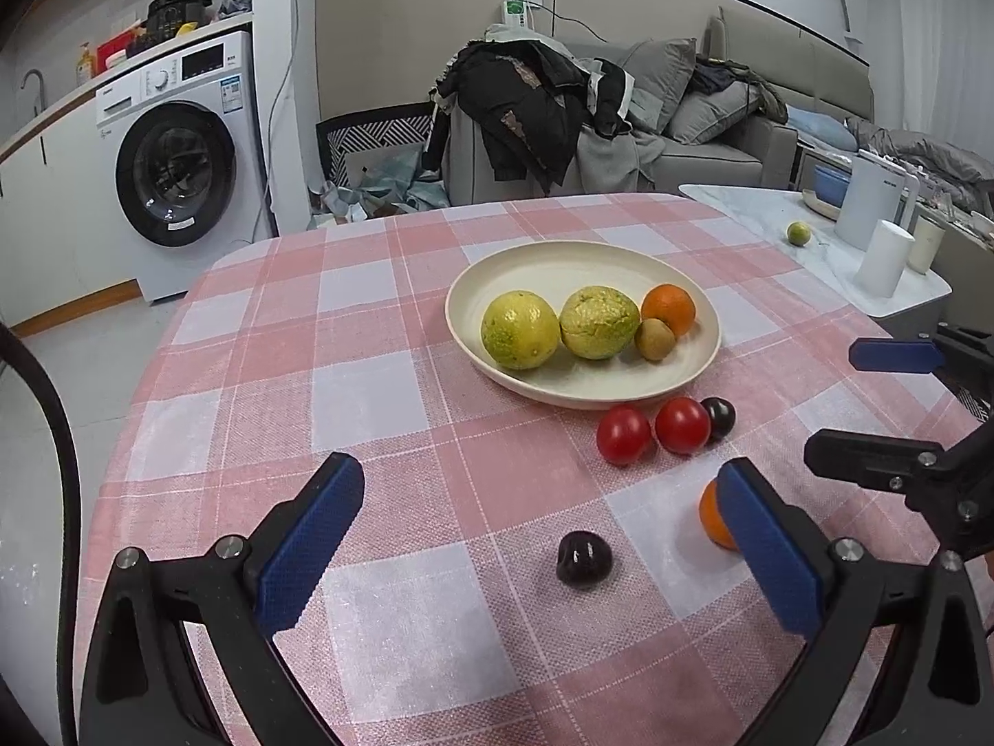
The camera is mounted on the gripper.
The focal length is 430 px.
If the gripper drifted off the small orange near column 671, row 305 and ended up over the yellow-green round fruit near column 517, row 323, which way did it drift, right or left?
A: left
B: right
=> A
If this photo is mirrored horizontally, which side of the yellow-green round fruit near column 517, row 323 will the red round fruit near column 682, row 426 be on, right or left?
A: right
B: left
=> B
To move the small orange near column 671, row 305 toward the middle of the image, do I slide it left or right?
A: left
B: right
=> A
